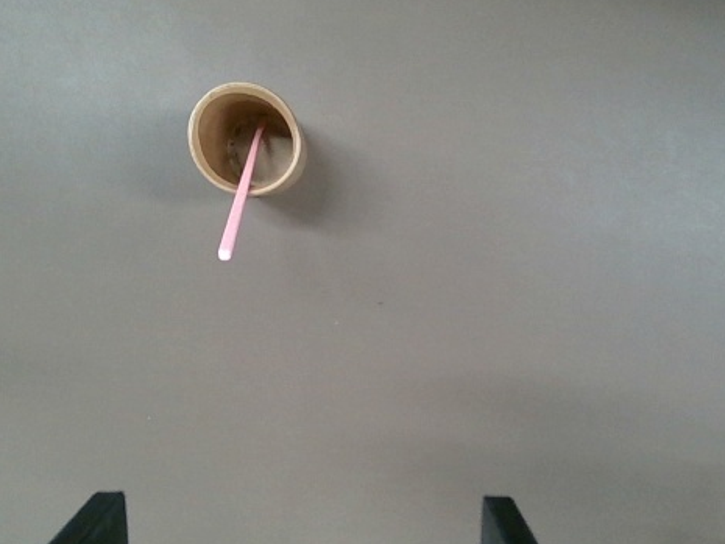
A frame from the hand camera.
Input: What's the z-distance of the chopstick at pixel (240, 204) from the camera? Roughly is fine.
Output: 17 in
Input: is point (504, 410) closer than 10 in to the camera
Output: no
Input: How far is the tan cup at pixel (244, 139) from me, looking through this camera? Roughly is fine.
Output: 21 in
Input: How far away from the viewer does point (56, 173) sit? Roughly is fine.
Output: 22 in
